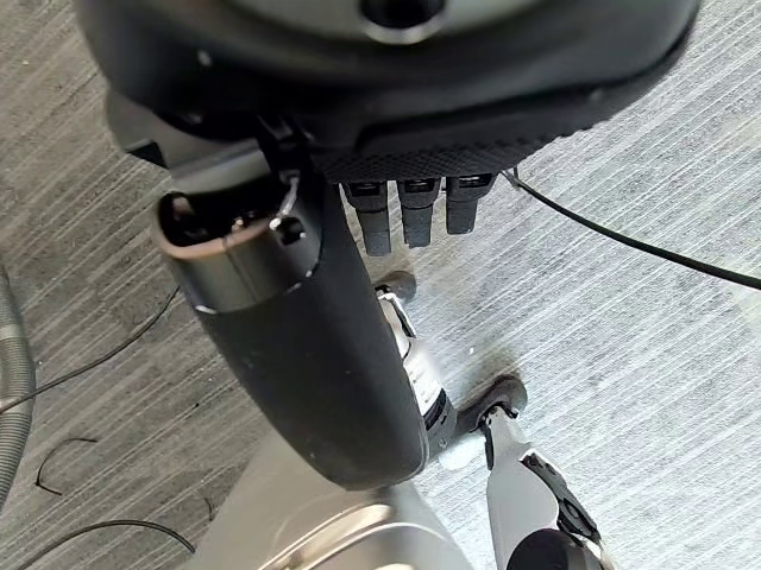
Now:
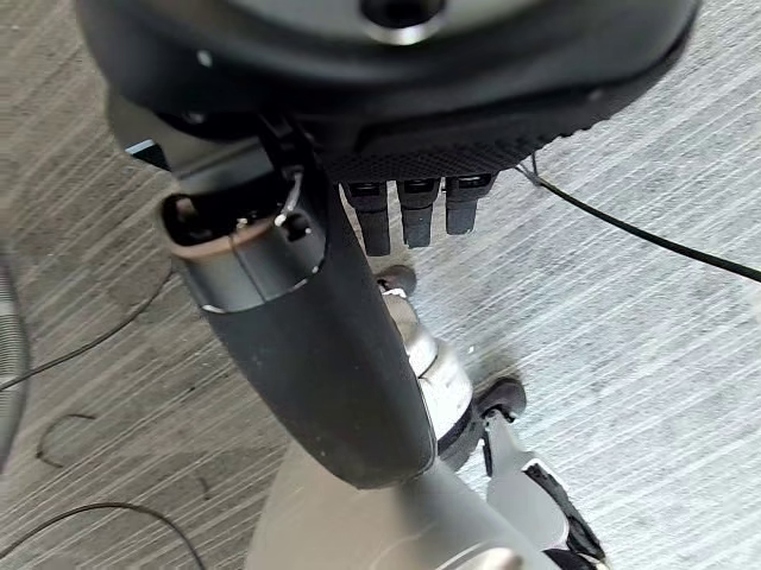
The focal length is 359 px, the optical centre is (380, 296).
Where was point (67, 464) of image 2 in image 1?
[66, 492]
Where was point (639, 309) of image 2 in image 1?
[628, 303]
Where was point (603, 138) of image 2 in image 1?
[583, 145]
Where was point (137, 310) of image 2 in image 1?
[141, 329]
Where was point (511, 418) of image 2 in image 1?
[513, 414]
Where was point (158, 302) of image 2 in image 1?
[162, 320]
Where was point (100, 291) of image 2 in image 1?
[104, 311]
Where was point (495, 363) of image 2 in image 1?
[495, 363]
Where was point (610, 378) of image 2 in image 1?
[606, 371]
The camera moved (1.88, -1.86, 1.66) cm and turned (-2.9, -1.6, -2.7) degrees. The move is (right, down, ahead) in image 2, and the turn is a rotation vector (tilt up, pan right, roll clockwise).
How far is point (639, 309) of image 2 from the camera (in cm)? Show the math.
Match in image 1: (628, 303)
Lens distortion: small
Corrected for the turn = (628, 303) rotated by (2.9, 1.6, 2.7) degrees = (643, 297)
Disparity in y = 297 − 309 = -12 px
Pixels from centre = 297 − 296 = 1 px
Depth = (focal length × move down − pixels from centre × move ahead) ÷ disparity = (359 × (-1.86) − 1 × 1.66) ÷ (-12) = (-667.74 − 1.66) ÷ (-12) = -669.4 ÷ (-12) = 55.8 cm
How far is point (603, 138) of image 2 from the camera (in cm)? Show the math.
Match in image 1: (583, 145)
Lens distortion: small
Corrected for the turn = (583, 145) rotated by (2.9, 1.6, 2.7) degrees = (609, 131)
Disparity in y = 131 − 138 = -7 px, too small to triangulate
Depth by eye ≈ 50.4 cm
